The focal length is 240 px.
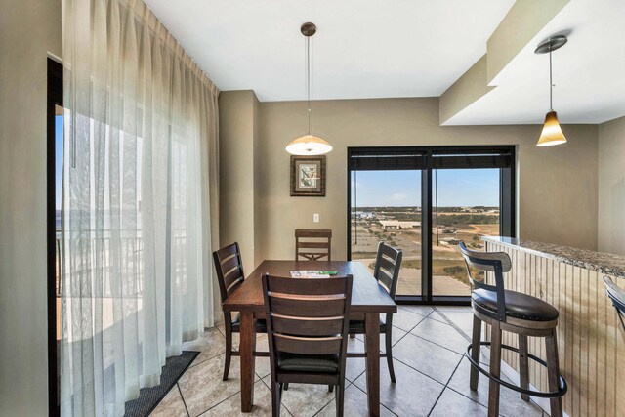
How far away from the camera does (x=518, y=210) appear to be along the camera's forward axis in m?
3.16

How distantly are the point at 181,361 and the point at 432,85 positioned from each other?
3882 mm

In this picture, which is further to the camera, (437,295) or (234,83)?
(437,295)

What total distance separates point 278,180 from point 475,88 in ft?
7.96

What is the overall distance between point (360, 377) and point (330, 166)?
2.37 metres

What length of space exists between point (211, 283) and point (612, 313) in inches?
122

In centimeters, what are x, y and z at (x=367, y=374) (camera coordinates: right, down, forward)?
(35, 104, 153)

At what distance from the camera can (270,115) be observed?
3354 mm

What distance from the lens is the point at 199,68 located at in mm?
2561

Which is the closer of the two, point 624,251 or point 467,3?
point 467,3

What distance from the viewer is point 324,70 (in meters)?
2.59

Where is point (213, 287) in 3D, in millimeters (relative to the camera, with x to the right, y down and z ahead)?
(-1170, 934, 2879)

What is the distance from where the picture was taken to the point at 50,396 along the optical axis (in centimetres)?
136

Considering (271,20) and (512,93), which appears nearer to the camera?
(271,20)

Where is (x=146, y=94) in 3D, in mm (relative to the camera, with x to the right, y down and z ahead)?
(-1224, -845, 1804)

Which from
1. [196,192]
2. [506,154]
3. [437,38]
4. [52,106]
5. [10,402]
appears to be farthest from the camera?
[506,154]

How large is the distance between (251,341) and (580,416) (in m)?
1.96

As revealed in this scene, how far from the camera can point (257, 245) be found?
3170mm

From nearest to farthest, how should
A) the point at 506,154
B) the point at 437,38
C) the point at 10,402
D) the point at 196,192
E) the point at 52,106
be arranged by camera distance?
1. the point at 10,402
2. the point at 52,106
3. the point at 437,38
4. the point at 196,192
5. the point at 506,154

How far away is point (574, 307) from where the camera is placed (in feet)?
4.70

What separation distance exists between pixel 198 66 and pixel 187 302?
238 centimetres

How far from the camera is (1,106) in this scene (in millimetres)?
1061

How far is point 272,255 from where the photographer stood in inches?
132
